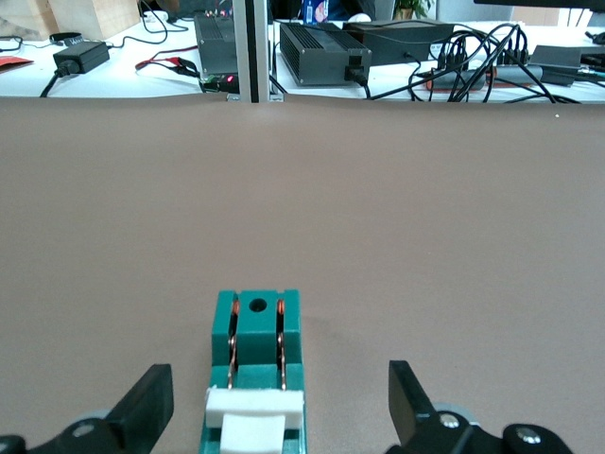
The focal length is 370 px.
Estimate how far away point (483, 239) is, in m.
0.29
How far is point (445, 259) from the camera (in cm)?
27.5
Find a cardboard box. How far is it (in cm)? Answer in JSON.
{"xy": [97, 19], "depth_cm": 78.3}
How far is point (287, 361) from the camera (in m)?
0.17
